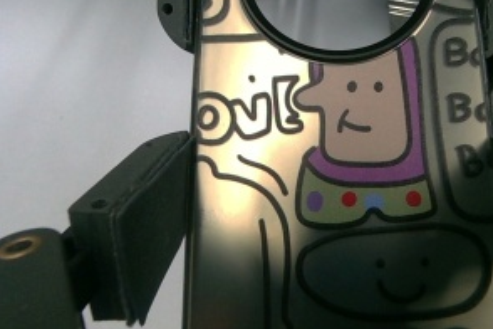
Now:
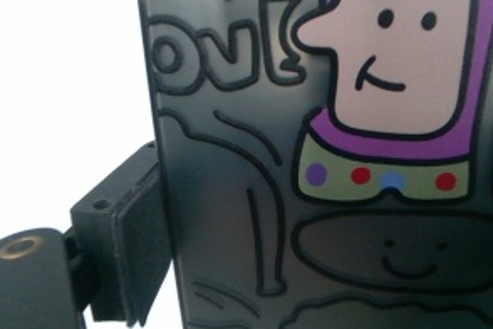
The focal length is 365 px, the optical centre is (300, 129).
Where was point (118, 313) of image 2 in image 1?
on the gripper
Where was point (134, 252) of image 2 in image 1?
on the gripper
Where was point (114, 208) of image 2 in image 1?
on the gripper
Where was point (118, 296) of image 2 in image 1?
on the gripper
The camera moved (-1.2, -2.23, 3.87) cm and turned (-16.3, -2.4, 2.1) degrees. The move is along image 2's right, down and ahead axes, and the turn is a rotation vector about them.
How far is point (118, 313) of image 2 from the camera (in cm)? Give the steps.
In image 1: it moves with the camera, so can't triangulate
Depth ≈ 6.4 cm
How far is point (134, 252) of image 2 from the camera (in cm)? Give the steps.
In image 1: it moves with the camera, so can't triangulate
Depth ≈ 6.6 cm
